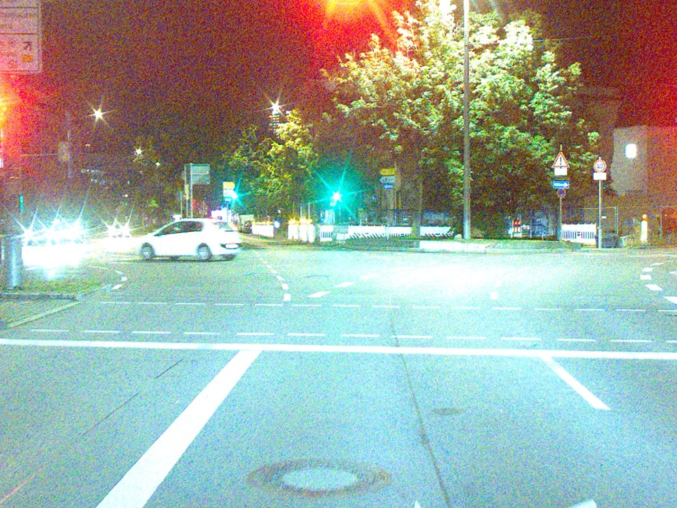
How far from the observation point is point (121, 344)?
12.1m

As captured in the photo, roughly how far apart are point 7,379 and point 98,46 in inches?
429

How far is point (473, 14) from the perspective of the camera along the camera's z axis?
49965mm

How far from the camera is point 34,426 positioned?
24.3ft

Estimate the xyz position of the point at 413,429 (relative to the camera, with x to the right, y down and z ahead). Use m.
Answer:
(0.55, 1.22, 7.21)

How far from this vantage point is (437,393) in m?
8.75

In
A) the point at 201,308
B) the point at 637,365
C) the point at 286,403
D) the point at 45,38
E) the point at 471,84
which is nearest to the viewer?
the point at 286,403

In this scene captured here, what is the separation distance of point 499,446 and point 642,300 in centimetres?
1213

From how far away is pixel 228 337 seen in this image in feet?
41.7

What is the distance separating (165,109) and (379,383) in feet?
192

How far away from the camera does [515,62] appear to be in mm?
50401

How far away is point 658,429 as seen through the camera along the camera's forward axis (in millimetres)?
7239

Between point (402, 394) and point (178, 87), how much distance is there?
59.6 meters

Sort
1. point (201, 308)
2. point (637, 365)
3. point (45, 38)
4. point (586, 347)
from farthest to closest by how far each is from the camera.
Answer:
1. point (45, 38)
2. point (201, 308)
3. point (586, 347)
4. point (637, 365)

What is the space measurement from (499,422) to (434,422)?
1.62 ft

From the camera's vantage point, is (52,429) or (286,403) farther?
(286,403)

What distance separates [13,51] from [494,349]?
11.8m

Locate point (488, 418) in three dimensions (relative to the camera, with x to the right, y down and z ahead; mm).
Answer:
(1175, 1226, 7660)

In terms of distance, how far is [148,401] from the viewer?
8380 millimetres

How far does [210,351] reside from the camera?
1137 cm

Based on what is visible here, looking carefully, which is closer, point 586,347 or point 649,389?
point 649,389

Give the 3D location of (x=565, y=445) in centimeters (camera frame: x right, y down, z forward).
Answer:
(156, 126, 674)

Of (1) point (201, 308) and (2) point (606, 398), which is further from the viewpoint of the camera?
(1) point (201, 308)
